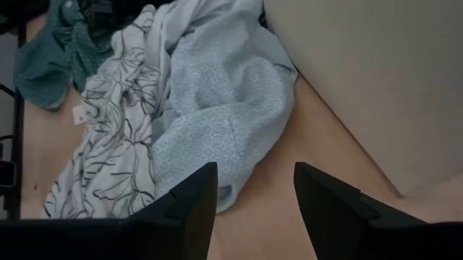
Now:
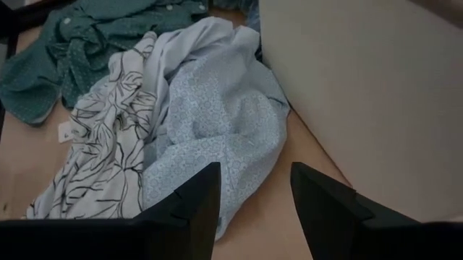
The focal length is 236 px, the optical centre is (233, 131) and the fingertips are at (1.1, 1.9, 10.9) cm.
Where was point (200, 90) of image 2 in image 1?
[201, 60]
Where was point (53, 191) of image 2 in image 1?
[72, 168]
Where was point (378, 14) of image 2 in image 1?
out of view
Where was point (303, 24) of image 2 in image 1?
out of view
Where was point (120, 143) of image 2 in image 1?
[128, 119]
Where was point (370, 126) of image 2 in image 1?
[380, 83]
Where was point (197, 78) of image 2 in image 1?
[198, 48]
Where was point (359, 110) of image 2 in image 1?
[367, 66]
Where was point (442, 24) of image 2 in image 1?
out of view
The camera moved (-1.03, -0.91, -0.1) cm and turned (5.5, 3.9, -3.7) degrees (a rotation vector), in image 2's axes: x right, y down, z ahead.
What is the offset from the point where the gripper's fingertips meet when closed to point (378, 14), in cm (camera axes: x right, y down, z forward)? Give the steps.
Same point in image 1: out of view, so can't triangulate
Estimated depth ≈ 14.6 cm
Right of the camera ≈ 9.1 cm
Down from the camera ≈ -7.4 cm
Offset = (right, down, depth) − fingertips = (9.1, -7.4, 14.6) − (1.1, 1.9, 10.9) = (8.0, -9.3, 3.7) cm
Between the fingers? no
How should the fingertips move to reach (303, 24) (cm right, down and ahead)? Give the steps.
Same point in image 1: out of view, so can't triangulate
Estimated depth ≈ 23.0 cm
Right of the camera ≈ 6.9 cm
Down from the camera ≈ -10.6 cm
Offset = (right, down, depth) − fingertips = (6.9, -10.6, 23.0) − (1.1, 1.9, 10.9) = (5.8, -12.5, 12.1) cm
Between the fingers? no
